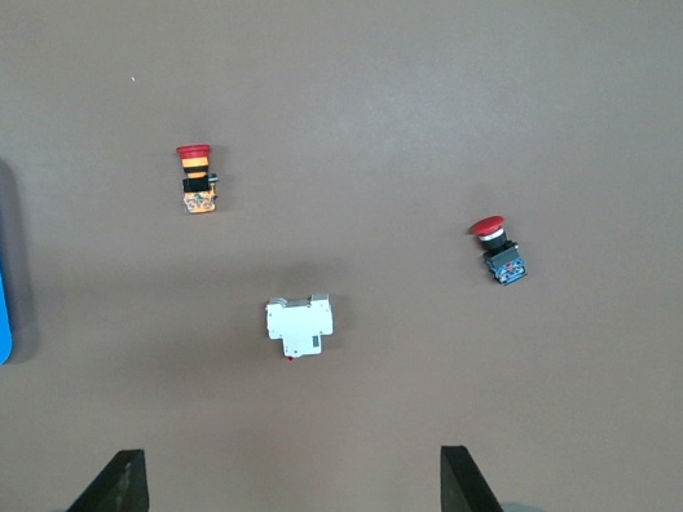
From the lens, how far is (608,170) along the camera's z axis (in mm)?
608

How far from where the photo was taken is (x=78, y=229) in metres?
0.61

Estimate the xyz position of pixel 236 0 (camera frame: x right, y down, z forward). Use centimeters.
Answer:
(-12.0, -28.9, 57.2)

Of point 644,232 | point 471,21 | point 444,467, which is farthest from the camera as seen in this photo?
point 644,232

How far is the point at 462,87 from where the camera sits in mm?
591

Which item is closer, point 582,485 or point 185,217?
point 185,217

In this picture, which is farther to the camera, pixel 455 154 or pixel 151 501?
pixel 151 501

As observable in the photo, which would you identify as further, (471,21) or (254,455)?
(254,455)

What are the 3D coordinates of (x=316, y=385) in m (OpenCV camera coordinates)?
(-0.033, 0.169, 0.643)

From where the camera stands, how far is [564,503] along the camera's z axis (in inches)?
26.56

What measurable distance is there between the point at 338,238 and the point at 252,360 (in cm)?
19.1

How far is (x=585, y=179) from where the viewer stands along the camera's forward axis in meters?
0.61

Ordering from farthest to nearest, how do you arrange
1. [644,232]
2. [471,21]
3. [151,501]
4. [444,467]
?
[151,501] > [644,232] > [471,21] > [444,467]

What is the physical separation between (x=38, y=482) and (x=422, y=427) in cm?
52.9

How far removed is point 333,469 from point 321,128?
0.44 m

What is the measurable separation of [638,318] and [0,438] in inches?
33.52

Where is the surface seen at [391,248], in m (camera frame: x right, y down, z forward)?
(0.060, -0.008, 0.618)

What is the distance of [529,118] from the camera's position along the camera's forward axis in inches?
23.52

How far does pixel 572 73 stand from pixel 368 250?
312 millimetres

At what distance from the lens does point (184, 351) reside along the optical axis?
2.075ft

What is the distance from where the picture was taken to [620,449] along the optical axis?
66.4 centimetres

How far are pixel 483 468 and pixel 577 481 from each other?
130mm

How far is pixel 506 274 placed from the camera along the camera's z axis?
0.60 meters
